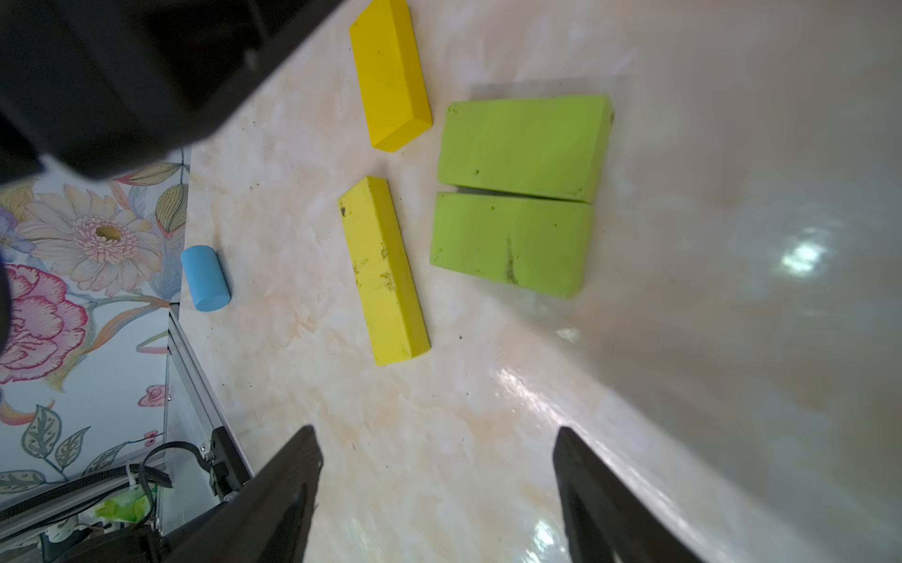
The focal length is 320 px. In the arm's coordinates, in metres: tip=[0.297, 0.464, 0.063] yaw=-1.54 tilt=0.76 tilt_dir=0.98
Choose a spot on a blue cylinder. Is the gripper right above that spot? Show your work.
Blue cylinder: pixel (205, 278)
Going straight down, the gripper lands at: (513, 396)
Error right in the image ~ -0.307 m
Error up in the image ~ 0.032 m
Image right, in the arm's axes = (cos(yaw), sin(yaw)) = (cos(-1.54), sin(-1.54)) = (0.031, -1.000)
Image up, in the arm's axes = (-sin(yaw), cos(yaw)) = (1.000, 0.031)
Move = error right * image right + error up * image up = -0.307 * (0.031, -1.000) + 0.032 * (1.000, 0.031) = (0.022, 0.308) m
New position = tip + move = (0.297, 0.464) + (0.022, 0.308) = (0.319, 0.772) m
Length of the move = sqrt(0.022**2 + 0.308**2) = 0.309 m
Lined up (within 0.02 m)? 0.309 >= 0.02, so no
